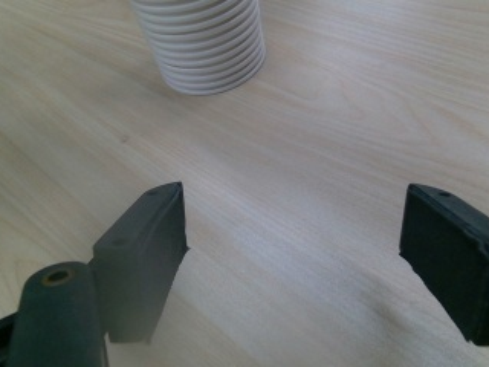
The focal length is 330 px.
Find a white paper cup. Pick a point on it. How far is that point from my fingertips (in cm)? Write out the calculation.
Where the fingertips would meet: at (290, 202), depth: about 11.2 cm
White paper cup: at (202, 34), depth: about 17.6 cm
Ahead = object depth - fingertip depth = 17.6 - 11.2 = 6.4 cm
Right of the fingertips: about -4.1 cm
Down from the fingertips: about -8.6 cm
Straight-line distance = sqrt(ahead^2 + right^2 + down^2) = sqrt(6.4^2 + (-4.1)^2 + (-8.6)^2) = 11.5 cm
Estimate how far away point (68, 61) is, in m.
0.26
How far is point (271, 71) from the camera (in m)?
0.21
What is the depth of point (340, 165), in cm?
16.3
